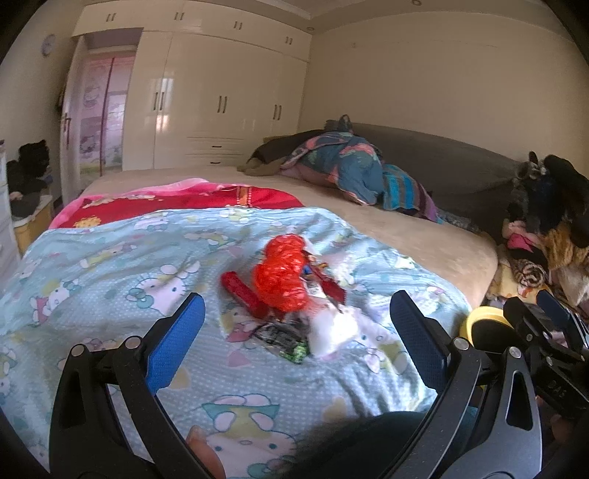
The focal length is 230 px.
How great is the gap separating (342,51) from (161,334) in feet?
11.13

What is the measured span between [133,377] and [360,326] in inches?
12.32

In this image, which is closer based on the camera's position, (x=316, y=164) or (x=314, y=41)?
(x=316, y=164)

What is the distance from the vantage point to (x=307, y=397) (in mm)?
193

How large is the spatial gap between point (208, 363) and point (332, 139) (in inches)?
58.74

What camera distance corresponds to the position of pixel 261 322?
29.4 centimetres

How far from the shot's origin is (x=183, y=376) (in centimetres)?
19.1

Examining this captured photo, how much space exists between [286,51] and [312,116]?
3.768 ft

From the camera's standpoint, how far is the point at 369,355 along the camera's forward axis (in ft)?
0.86

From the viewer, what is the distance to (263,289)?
26.6 cm

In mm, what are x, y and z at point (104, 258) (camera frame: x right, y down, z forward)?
(-371, 47, 324)

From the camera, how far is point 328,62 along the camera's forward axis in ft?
8.21

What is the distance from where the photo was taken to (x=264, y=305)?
12.56 inches

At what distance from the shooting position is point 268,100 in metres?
2.76

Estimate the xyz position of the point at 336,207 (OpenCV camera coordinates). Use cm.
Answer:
(20.6, -13.5, 110.0)

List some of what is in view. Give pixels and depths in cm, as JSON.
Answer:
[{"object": "dark green-edged packet", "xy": [285, 337], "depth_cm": 26.1}, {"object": "light blue cartoon blanket", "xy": [110, 265], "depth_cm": 31.4}, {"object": "grey headboard", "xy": [442, 162], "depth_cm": 147.5}, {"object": "red wrapper", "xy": [243, 293], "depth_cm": 33.0}, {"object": "crumpled red plastic bag", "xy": [284, 273], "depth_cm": 27.4}, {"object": "red blanket", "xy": [184, 203], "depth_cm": 70.6}]

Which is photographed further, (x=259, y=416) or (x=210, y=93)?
(x=210, y=93)

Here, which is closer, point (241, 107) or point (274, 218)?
point (274, 218)
